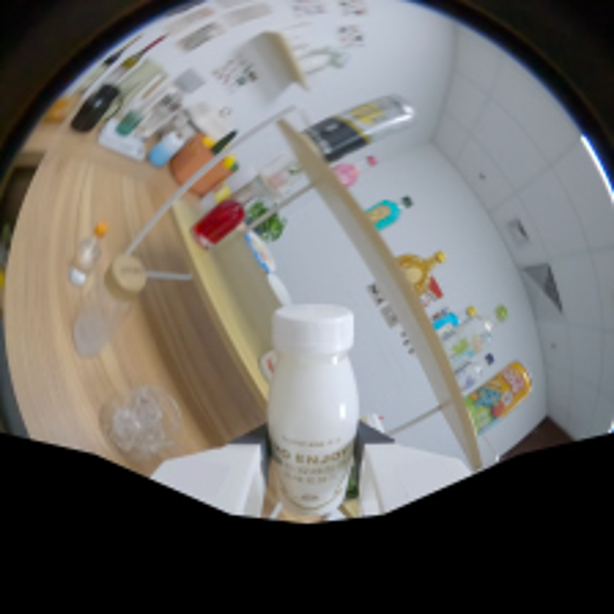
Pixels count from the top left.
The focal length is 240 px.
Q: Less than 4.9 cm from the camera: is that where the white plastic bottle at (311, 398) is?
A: no
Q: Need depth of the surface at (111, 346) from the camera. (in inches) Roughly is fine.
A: 9 in
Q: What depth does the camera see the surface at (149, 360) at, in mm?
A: 284 mm
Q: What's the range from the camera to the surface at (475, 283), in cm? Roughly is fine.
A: 175 cm
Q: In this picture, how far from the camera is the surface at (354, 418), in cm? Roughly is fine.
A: 10 cm
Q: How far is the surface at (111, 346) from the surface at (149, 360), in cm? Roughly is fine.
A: 7 cm
